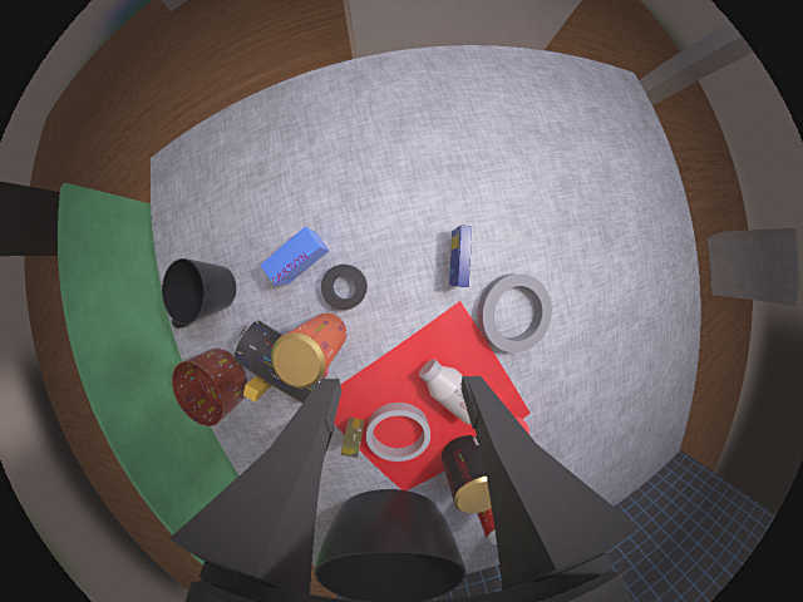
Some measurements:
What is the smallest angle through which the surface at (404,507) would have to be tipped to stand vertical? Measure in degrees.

~10 degrees

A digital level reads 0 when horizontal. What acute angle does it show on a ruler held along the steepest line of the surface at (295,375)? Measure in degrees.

~0 degrees

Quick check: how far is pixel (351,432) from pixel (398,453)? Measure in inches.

~4 inches

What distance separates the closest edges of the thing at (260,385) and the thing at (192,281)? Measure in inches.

~4 inches

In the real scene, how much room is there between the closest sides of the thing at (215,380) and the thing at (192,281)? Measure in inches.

~2 inches

